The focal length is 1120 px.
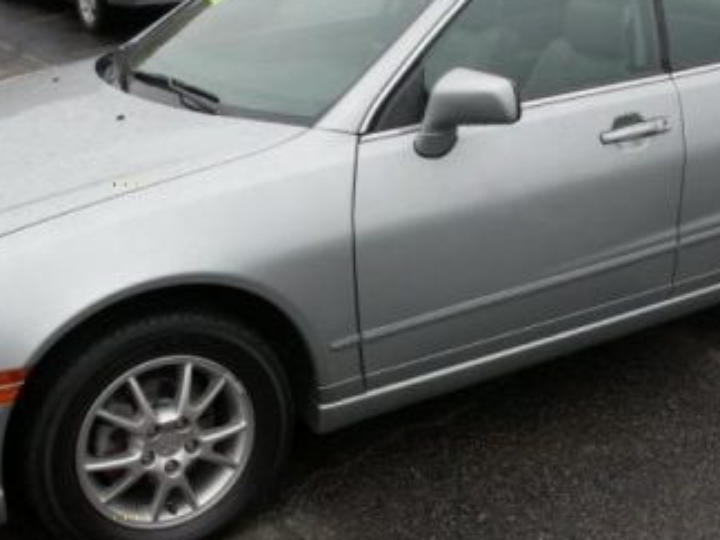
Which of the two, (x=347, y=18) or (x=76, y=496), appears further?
(x=347, y=18)

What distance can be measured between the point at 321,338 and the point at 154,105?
0.93 metres

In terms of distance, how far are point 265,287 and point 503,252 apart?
28.4 inches

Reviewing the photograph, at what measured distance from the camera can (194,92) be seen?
11.0 ft

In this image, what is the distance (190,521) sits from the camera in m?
2.91

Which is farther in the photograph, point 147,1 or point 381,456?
point 147,1

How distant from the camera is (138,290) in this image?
8.59 feet

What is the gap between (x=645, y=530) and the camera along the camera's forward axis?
9.73 feet

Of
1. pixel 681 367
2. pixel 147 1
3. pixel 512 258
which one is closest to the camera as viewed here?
pixel 512 258

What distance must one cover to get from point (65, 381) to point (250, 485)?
628mm

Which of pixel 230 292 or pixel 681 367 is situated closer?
pixel 230 292

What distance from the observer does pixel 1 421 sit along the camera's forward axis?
2.55 metres

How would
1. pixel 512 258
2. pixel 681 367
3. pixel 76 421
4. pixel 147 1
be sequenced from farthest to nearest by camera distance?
1. pixel 147 1
2. pixel 681 367
3. pixel 512 258
4. pixel 76 421

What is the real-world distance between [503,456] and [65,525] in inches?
51.2

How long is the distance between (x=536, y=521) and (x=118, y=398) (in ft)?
3.82

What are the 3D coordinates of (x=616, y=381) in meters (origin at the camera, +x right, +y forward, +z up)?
(0.87, 3.78, -0.38)

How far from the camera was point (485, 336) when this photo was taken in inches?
125

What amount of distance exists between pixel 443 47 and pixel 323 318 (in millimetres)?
840

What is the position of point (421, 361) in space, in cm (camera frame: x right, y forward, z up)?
(17, 310, -25)

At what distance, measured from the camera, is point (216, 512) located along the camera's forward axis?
2938 millimetres

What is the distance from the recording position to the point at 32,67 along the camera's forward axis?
867 centimetres

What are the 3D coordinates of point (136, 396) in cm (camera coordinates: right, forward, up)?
(-55, 274, -31)

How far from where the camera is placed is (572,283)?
3286 mm
